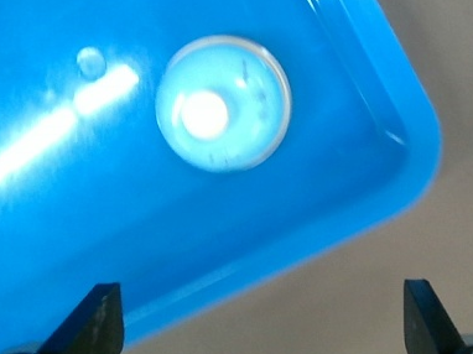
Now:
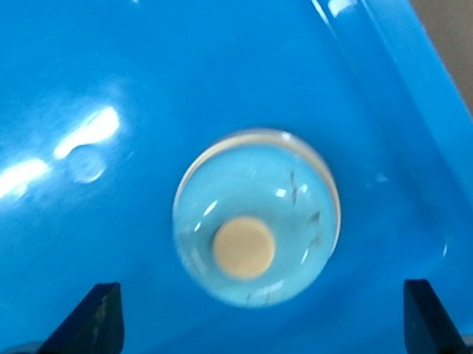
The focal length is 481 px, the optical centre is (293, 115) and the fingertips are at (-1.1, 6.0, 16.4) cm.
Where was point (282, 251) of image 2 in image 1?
[238, 121]
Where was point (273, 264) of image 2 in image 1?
[229, 129]
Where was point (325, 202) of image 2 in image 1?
[271, 86]
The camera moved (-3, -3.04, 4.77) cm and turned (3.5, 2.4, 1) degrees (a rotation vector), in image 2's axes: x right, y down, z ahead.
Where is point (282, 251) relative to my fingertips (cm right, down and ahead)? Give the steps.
Same point in image 1: (238, 121)
Lens distortion: small
Corrected for the turn = (238, 121) rotated by (-3.5, -2.4, -1) degrees = (218, 152)
Parallax in y = 152 − 251 = -99 px
Pixels from centre = 152 − 115 = 37 px
Depth = (focal length × move down − pixels from centre × move ahead) / parallax = (481 × (-3.04) − 37 × 4.77) / (-99) = (-1462.24 − 176.49) / (-99) = -1638.73 / (-99) = 16.6 cm
Right of the camera = (x − centre x) × depth / focal length = (282 − 293) × 16.6 / 481 = -0.4 cm
Down from the camera = (y − centre y) × depth / focal length = (251 − 115) × 16.6 / 481 = 4.7 cm
From the fingertips = (right, down, depth) − fingertips = (-0.4, 4.7, 16.6) − (-1.1, 6.0, 16.4) = (0.7, -1.3, 0.2) cm
Would the fingertips close on that exact spot? maybe
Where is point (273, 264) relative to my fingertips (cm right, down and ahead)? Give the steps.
Same point in image 1: (229, 129)
Lens distortion: small
Corrected for the turn = (229, 129) rotated by (-3.5, -2.4, -1) degrees = (209, 160)
Parallax in y = 160 − 264 = -104 px
Pixels from centre = 160 − 115 = 45 px
Depth = (focal length × move down − pixels from centre × move ahead) / parallax = (481 × (-3.04) − 45 × 4.77) / (-104) = (-1462.24 − 214.65) / (-104) = -1676.89 / (-104) = 16.1 cm
Right of the camera = (x − centre x) × depth / focal length = (273 − 293) × 16.1 / 481 = -0.7 cm
Down from the camera = (y − centre y) × depth / focal length = (264 − 115) × 16.1 / 481 = 5.0 cm
From the fingertips = (right, down, depth) − fingertips = (-0.7, 5.0, 16.1) − (-1.1, 6.0, 16.4) = (0.4, -1.0, -0.3) cm
Would the fingertips close on that exact spot? yes
